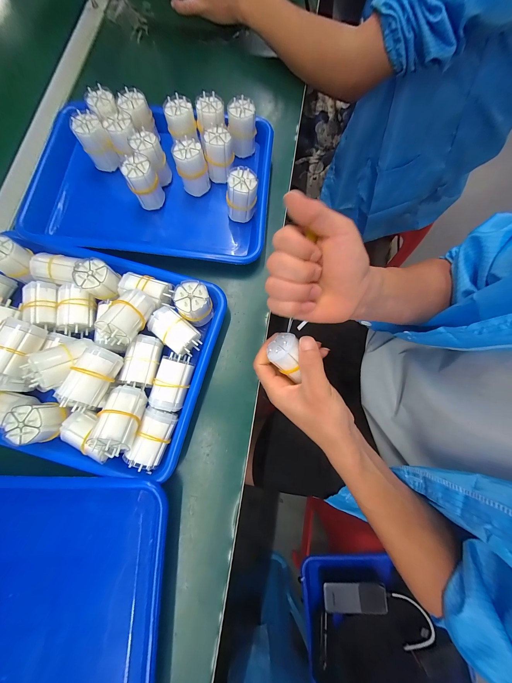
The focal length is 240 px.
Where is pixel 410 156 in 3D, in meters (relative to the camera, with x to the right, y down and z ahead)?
(0.337, -0.404, 0.520)

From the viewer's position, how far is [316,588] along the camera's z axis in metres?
0.523

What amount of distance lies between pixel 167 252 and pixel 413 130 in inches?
22.18

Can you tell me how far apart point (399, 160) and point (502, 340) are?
20.14 inches

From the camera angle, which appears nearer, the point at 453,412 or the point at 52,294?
the point at 453,412

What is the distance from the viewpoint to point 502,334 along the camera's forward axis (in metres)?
0.207

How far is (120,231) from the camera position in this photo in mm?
348

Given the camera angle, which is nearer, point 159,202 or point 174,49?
point 159,202

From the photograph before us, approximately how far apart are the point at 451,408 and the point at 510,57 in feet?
1.858

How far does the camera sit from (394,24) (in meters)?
0.317

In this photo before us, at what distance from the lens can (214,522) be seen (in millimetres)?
273

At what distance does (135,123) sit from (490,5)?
460 mm

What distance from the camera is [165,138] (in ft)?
1.267

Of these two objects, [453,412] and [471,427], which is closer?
[471,427]

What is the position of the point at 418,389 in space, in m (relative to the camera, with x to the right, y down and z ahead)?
(0.229, 0.067, 0.335)

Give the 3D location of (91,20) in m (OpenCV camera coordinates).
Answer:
(-0.315, -0.617, 0.457)

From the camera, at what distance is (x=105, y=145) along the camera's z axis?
32.8cm

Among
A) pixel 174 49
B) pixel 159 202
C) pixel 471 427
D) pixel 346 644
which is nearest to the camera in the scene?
pixel 471 427

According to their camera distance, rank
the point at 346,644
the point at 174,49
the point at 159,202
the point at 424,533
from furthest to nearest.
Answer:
the point at 346,644
the point at 174,49
the point at 159,202
the point at 424,533

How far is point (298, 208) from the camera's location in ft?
0.682

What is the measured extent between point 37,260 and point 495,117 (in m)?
0.856

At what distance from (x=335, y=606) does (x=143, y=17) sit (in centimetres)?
121.1

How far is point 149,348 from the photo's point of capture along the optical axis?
277mm
